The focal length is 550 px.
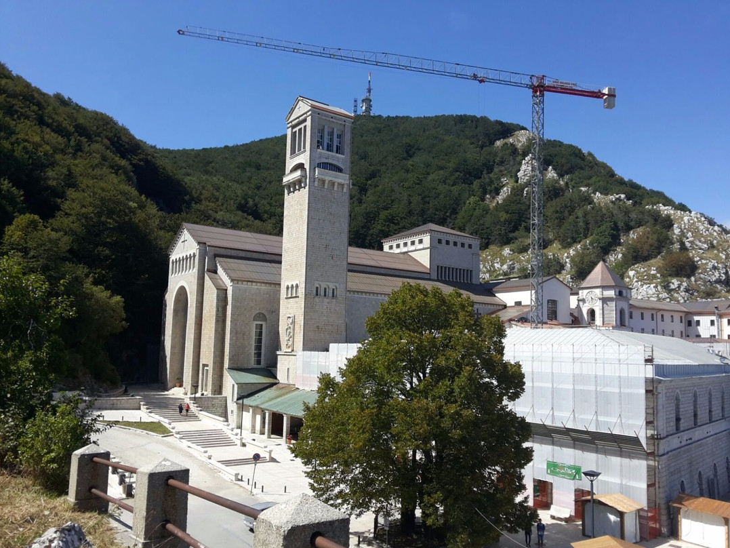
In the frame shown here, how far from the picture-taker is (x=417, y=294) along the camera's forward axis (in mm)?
19655

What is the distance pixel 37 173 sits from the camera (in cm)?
5427

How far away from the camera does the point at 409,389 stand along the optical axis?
18.1 m

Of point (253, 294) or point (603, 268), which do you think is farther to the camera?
point (603, 268)

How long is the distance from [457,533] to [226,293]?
2991 cm

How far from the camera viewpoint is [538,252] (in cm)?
4861

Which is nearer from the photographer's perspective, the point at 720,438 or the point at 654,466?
the point at 654,466

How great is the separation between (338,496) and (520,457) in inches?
234

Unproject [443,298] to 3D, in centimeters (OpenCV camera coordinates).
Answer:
(275, 86, 1919)

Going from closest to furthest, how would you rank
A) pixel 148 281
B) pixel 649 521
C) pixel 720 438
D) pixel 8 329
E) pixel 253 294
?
pixel 8 329 → pixel 649 521 → pixel 720 438 → pixel 253 294 → pixel 148 281

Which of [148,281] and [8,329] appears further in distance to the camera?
[148,281]

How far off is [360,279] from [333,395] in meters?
27.9

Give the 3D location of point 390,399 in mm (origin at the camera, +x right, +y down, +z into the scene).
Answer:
(816, 4082, 17827)

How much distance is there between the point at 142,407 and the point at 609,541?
31340 millimetres

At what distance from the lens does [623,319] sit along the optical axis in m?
57.9

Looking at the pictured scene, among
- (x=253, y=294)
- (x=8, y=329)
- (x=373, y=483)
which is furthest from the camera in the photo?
(x=253, y=294)

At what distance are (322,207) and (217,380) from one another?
49.5ft

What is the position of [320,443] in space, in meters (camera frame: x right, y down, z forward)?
(-1.49, 5.67, 18.34)

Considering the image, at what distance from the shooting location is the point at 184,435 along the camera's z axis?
32.1 metres

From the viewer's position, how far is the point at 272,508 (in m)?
4.06

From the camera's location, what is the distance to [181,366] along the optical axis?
47574 mm

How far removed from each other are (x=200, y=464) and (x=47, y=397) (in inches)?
671

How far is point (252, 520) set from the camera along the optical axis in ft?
55.9
